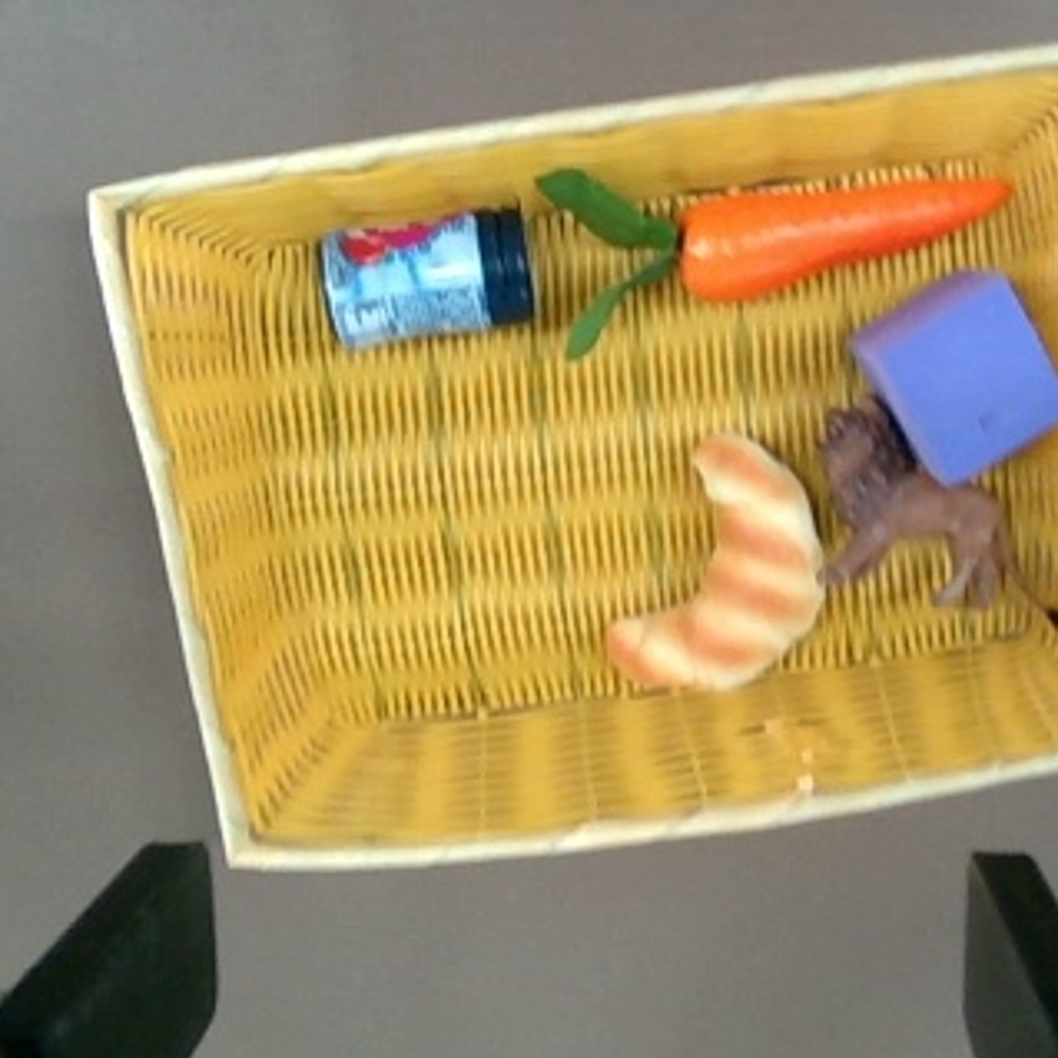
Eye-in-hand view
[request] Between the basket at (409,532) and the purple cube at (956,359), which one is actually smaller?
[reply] purple cube
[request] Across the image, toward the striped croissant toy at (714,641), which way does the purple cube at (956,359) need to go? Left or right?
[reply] left
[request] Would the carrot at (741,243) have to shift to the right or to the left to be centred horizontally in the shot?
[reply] left
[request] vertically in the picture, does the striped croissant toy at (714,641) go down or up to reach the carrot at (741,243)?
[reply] up
